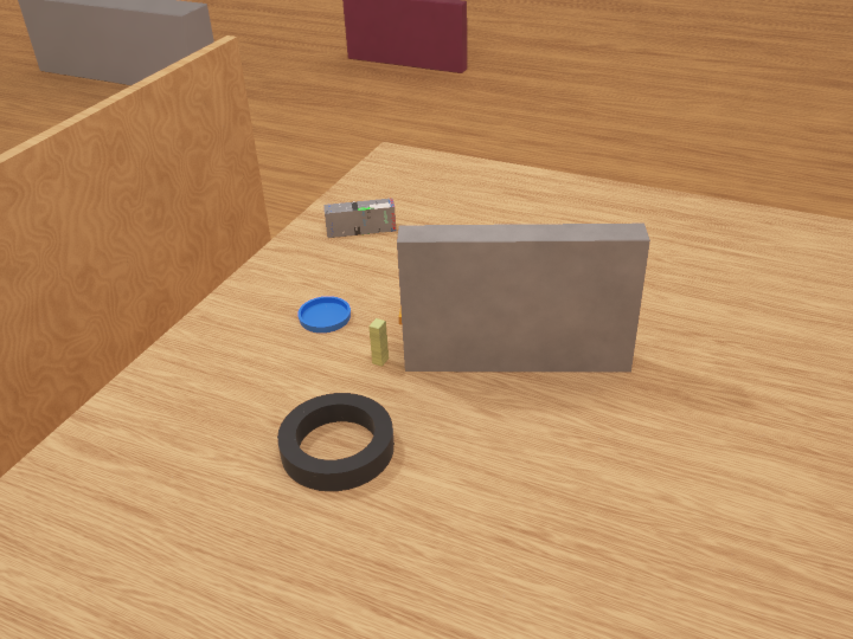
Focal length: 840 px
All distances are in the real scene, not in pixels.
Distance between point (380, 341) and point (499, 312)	0.133 m
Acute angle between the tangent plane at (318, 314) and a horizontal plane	0 degrees
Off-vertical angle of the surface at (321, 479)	1 degree
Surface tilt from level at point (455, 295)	90 degrees
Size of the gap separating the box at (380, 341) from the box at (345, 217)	0.265 m
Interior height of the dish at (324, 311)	0.007 m
